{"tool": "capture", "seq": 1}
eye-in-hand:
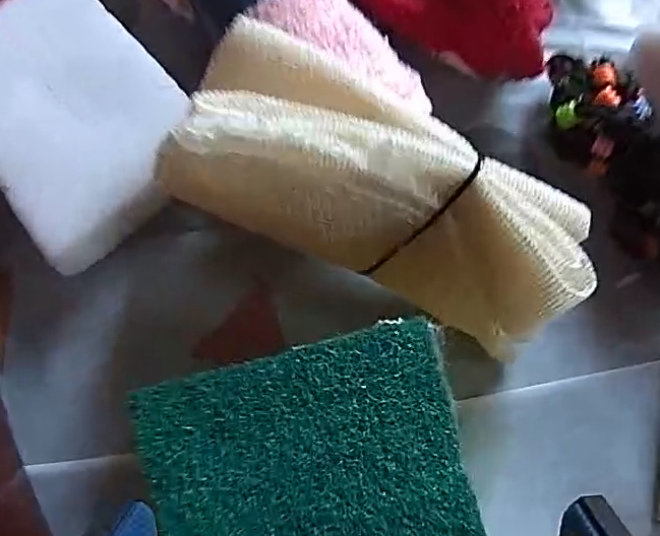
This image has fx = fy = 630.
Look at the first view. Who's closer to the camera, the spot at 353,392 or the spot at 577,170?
The spot at 353,392 is closer to the camera.
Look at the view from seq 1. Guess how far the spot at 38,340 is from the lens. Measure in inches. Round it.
It's roughly 6 inches from the lens.
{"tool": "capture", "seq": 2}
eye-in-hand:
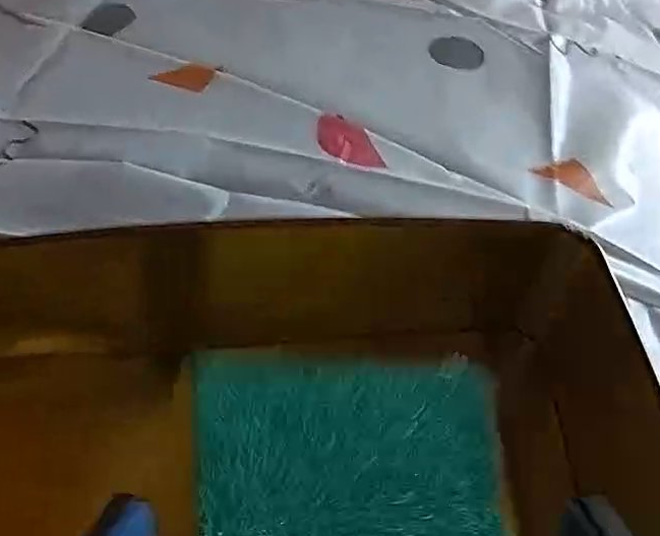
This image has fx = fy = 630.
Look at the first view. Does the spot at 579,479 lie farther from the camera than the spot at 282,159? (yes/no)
yes
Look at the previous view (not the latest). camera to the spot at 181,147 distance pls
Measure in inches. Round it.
It's about 5 inches away.
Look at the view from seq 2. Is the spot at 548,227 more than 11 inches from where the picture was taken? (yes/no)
no
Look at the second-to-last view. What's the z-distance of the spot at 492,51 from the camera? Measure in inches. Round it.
Approximately 7 inches.
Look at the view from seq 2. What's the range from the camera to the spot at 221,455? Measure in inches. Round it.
Close to 5 inches.
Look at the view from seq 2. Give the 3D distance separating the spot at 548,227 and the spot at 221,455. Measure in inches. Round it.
It's about 4 inches.
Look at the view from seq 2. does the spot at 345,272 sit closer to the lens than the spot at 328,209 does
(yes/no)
yes
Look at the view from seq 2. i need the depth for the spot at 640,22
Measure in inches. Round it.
Somewhere near 14 inches.
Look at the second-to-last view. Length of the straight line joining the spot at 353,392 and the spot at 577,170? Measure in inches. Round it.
Close to 5 inches.
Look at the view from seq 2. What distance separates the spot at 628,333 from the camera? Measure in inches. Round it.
Maybe 5 inches.
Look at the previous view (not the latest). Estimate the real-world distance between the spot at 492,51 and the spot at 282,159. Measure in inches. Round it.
About 3 inches, straight-line.
